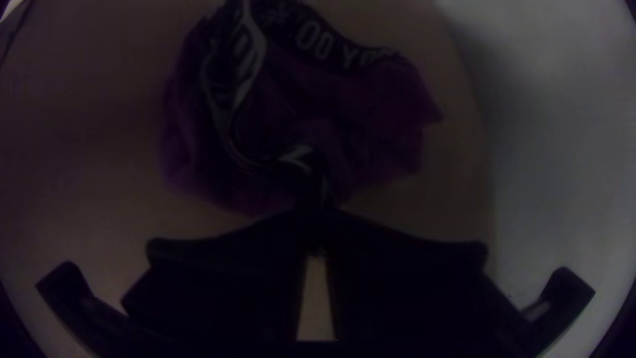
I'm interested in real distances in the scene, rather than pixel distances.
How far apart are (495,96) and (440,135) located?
309 mm

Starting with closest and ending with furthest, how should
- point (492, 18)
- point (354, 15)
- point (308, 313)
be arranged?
point (308, 313) → point (354, 15) → point (492, 18)

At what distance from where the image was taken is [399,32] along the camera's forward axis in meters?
0.291

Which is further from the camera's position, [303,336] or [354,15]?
[354,15]

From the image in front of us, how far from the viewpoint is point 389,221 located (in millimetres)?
199

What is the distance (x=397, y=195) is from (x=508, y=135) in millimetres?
401

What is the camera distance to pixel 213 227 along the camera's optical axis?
5.21 inches

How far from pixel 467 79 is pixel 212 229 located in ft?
1.594

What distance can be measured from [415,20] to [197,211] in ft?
1.403

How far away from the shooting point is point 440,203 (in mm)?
240

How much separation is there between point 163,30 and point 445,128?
1.136 ft

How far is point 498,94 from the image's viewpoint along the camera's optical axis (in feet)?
1.300

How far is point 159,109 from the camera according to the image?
0.132m

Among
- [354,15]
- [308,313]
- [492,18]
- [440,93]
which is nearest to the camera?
[308,313]

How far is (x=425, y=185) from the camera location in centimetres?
23.3

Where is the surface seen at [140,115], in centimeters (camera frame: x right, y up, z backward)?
(-12.7, 2.6, -12.4)

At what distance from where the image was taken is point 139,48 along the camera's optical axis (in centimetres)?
12.9

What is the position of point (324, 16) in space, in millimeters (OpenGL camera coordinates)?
(6, 150, -221)

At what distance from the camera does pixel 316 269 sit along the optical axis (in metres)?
0.157

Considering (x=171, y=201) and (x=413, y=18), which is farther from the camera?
(x=413, y=18)

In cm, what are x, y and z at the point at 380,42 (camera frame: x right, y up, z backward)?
(7.9, 13.9, -25.9)

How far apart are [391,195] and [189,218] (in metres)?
0.172

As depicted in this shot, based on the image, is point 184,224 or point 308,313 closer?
point 184,224
